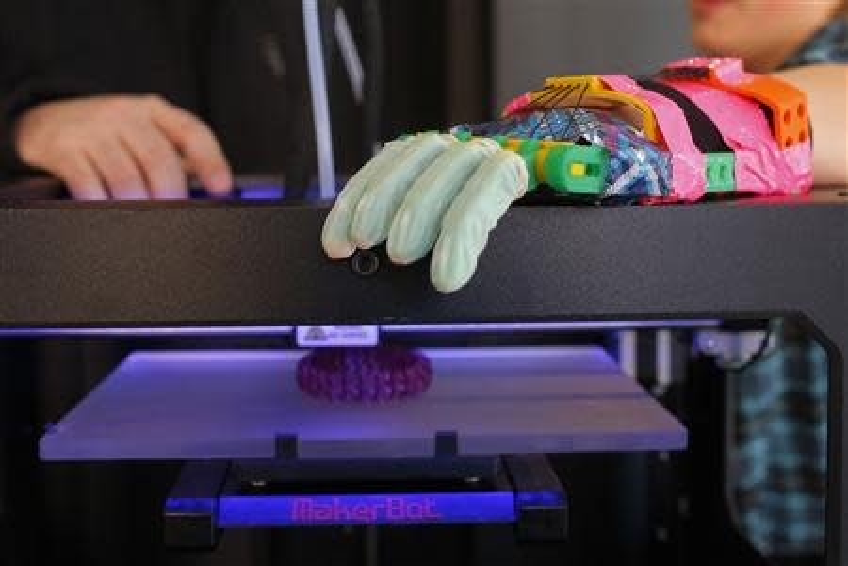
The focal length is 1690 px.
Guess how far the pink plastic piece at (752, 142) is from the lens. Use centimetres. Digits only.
71.6
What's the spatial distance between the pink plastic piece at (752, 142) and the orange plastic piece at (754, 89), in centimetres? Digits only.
2.7
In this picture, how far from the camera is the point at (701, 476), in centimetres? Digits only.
92.0
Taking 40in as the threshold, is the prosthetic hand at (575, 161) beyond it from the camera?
nope
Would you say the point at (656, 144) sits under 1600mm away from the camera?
yep
